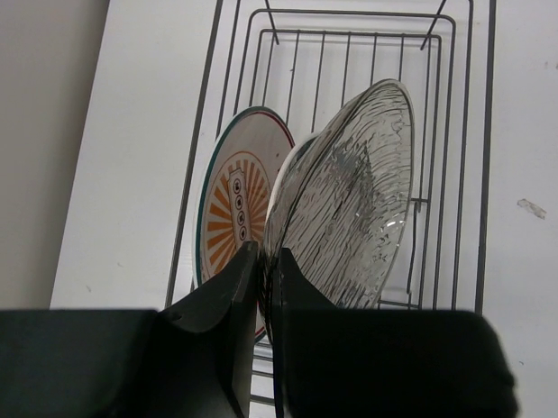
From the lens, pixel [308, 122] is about 0.420 m away.
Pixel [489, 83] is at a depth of 0.401 m.
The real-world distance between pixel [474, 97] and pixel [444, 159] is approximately 0.082 m.
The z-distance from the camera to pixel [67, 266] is 0.436 m.
